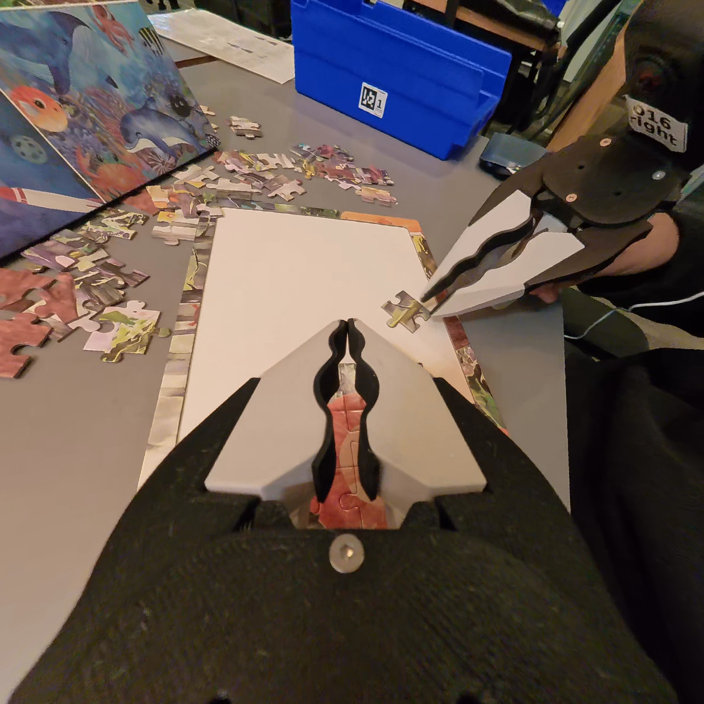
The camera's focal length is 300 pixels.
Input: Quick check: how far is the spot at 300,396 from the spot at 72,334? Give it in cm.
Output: Roughly 18.0 cm
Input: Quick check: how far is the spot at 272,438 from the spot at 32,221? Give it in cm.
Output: Roughly 26.0 cm
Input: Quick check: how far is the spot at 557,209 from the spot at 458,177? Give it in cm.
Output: Roughly 26.5 cm
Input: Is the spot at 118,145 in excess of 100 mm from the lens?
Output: Yes
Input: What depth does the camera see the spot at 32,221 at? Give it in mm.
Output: Roughly 202 mm
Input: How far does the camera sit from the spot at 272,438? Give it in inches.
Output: Roughly 3.0 in
